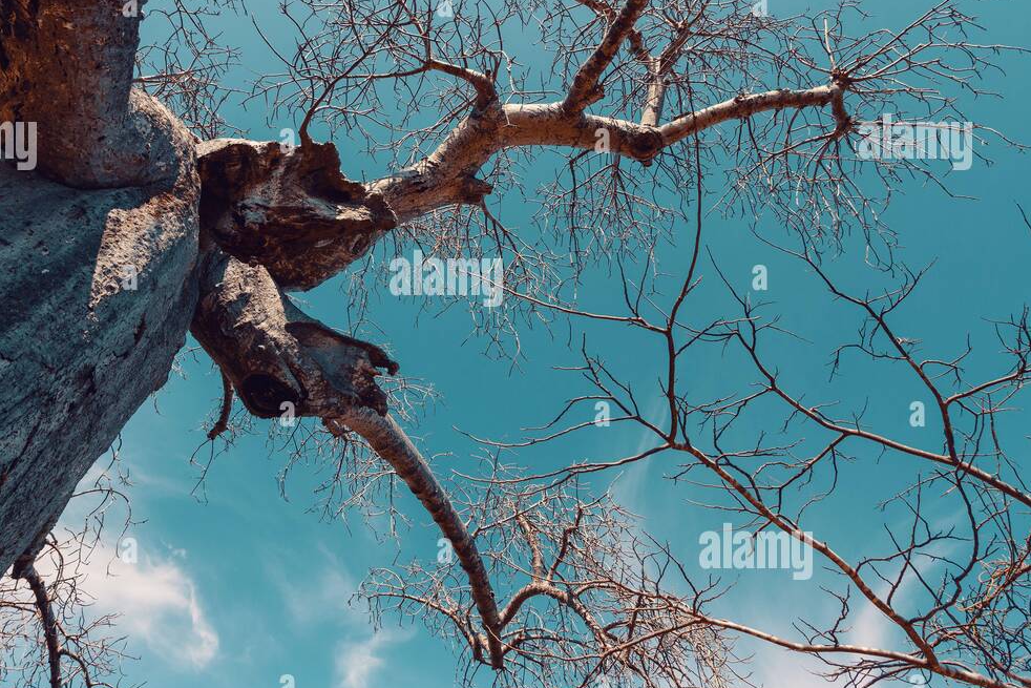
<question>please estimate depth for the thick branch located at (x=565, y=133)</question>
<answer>12.9 feet</answer>
